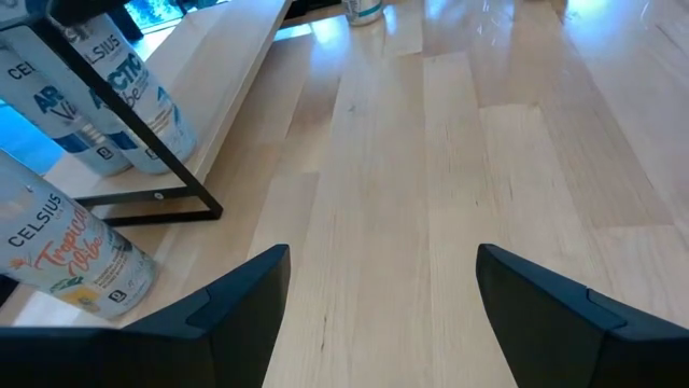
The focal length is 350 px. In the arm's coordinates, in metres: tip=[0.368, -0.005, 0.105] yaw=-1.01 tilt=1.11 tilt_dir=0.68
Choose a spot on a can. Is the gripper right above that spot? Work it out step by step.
Can: pixel (68, 257)
Spot straight below the gripper: (418, 367)
Error right in the picture ≈ -0.205 m
Error up in the picture ≈ 0.061 m
Picture right, in the arm's axes = (cos(yaw), sin(yaw)) = (cos(-1.01), sin(-1.01)) = (0.532, -0.847)
Picture up, in the arm's axes = (-sin(yaw), cos(yaw)) = (0.847, 0.532)
Move = error right · picture right + error up · picture up = -0.205 · (0.532, -0.847) + 0.061 · (0.847, 0.532) = (-0.057, 0.206) m
Goal = tip + move = (0.368, -0.005) + (-0.057, 0.206) = (0.311, 0.201) m
Distance to move = √((-0.057)² + 0.206²) = 0.214 m
Lined up (within 0.02 m)? 0.214 ≥ 0.02, so no
